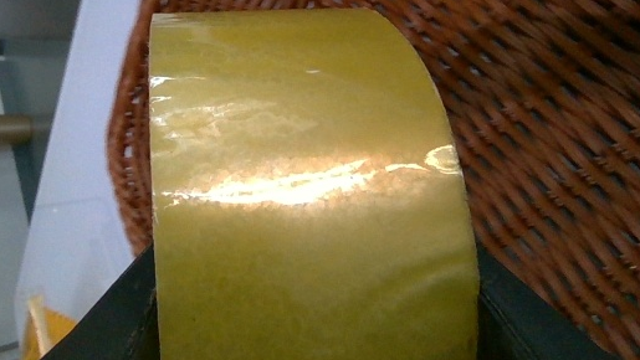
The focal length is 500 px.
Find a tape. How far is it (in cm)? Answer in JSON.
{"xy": [305, 211], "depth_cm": 7.3}
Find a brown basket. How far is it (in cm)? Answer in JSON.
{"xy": [522, 0], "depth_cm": 13.5}
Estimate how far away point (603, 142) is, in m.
0.124
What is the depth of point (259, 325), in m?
0.070
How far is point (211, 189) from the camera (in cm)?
7.2
